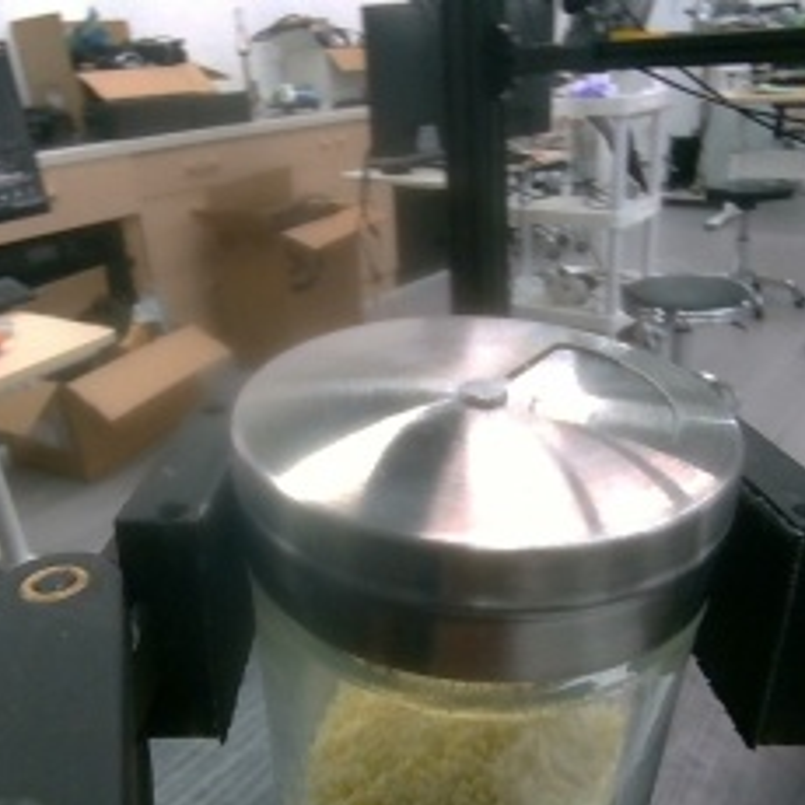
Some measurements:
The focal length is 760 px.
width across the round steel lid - 1.8 inches
